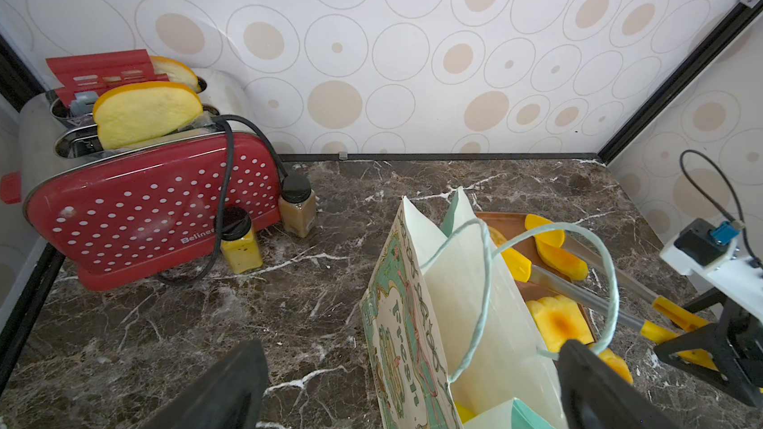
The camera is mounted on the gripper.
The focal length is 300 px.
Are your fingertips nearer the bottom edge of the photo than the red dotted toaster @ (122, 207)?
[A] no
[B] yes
B
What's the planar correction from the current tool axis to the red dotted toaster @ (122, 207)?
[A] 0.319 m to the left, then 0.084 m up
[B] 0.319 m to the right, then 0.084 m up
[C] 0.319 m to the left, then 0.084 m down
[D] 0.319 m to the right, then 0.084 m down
C
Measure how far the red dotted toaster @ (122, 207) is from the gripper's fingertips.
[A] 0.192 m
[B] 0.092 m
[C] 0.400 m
C
